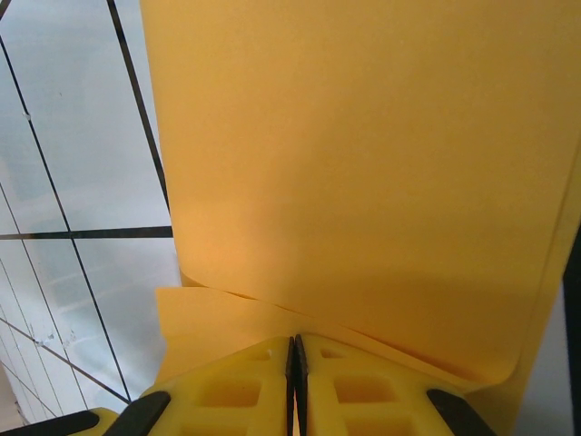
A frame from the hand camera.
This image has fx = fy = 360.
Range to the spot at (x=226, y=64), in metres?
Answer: 0.08
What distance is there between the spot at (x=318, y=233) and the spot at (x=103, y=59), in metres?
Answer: 0.09
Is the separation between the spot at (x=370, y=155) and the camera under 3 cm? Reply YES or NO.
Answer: NO
